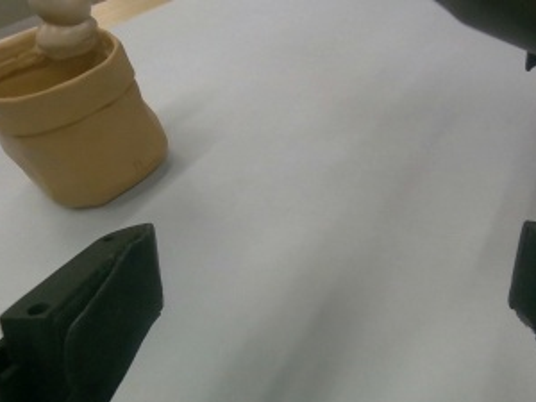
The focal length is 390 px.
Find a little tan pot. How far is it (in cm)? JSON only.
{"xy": [68, 117], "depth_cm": 18.4}
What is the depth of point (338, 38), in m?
0.373
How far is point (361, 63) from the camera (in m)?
0.344
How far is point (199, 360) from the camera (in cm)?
17.6
